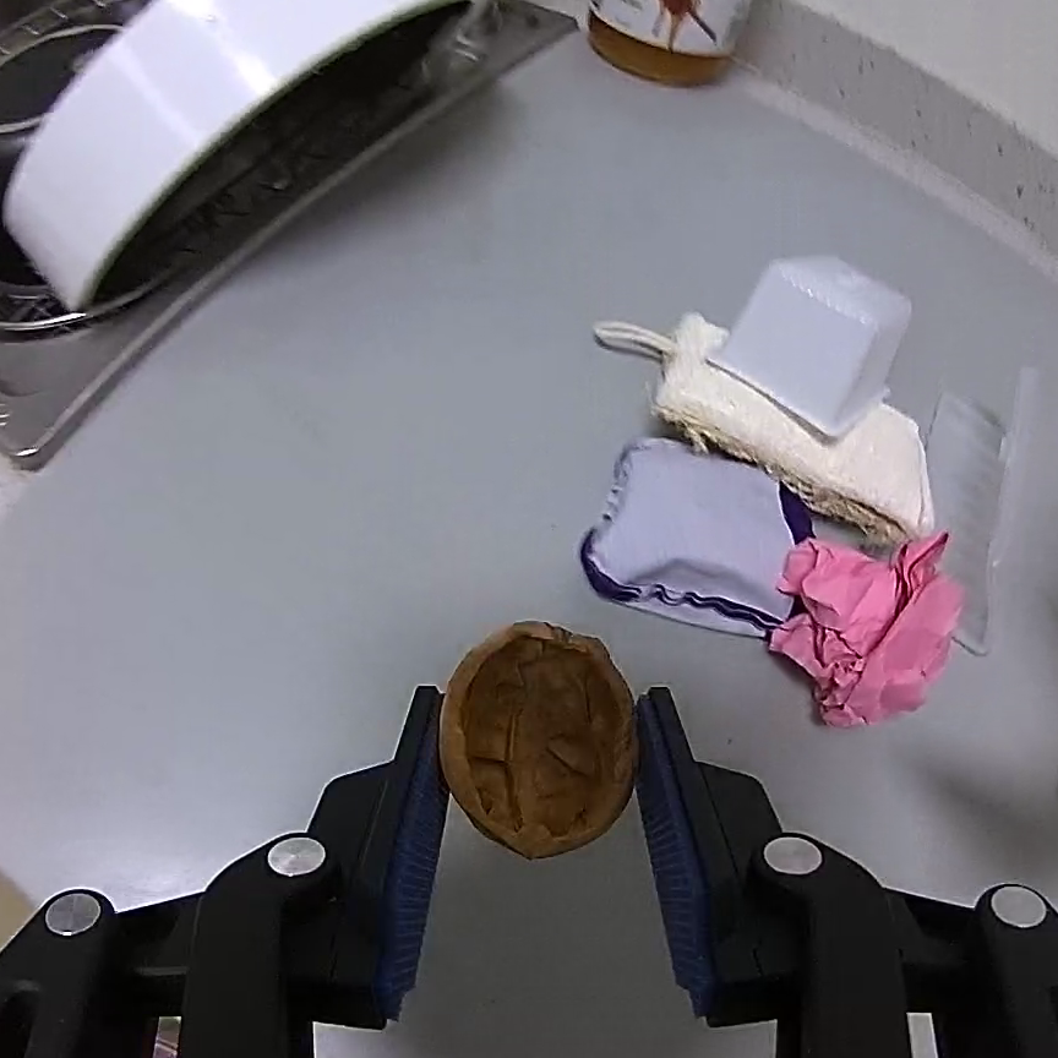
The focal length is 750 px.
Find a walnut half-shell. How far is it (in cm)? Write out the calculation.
Pixel: (536, 726)
Opposite edges: (538, 622), (538, 857)
Size in the image = 857 - 622 = 235 px
Physical size ≈ 3.7 cm
Distance = focal length * physical size / size in the image = 750 * 3.7 / 235 = 11.8 cm
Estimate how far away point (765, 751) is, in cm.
20.7
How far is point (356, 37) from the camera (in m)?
0.191
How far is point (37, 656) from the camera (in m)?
0.179
